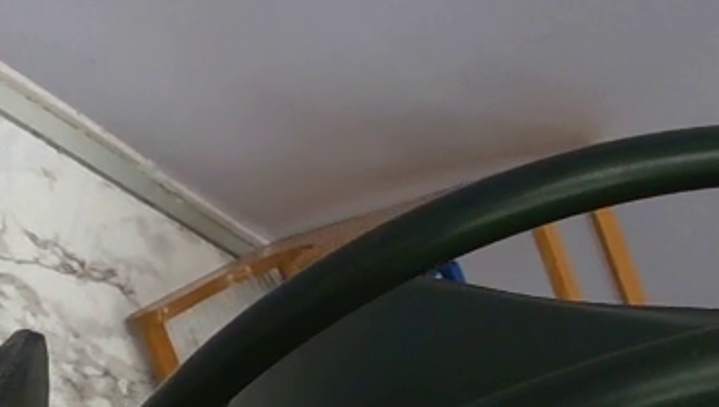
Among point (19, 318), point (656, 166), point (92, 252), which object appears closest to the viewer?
point (656, 166)

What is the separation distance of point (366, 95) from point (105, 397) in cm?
28.1

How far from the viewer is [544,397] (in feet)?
0.247

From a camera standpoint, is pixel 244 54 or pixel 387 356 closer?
pixel 387 356

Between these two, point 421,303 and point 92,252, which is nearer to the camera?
point 421,303

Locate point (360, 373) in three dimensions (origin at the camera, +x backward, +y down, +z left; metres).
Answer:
(-0.096, 0.018, 0.000)

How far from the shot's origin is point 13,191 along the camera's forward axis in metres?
0.594

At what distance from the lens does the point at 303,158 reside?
683 mm

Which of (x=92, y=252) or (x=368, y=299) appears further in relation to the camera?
(x=92, y=252)

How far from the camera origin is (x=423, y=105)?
0.608 metres

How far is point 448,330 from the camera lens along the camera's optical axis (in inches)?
3.92

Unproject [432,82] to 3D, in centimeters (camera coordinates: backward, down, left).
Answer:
(-58.7, -7.7, -4.3)

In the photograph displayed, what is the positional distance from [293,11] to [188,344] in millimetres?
281

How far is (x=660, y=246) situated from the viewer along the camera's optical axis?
28.88 inches

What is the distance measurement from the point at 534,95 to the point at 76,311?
342mm

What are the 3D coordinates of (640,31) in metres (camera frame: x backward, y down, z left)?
(-0.526, -0.094, -0.151)

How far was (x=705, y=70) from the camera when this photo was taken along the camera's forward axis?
55.1cm

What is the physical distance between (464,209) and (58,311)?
0.560 metres

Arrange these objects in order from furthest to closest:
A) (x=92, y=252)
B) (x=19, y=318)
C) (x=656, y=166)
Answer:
(x=92, y=252) > (x=19, y=318) > (x=656, y=166)

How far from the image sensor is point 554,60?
55.7 cm

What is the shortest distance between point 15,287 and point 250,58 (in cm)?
22.3

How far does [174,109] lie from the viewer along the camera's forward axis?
2.122ft

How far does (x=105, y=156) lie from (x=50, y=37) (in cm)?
11.3
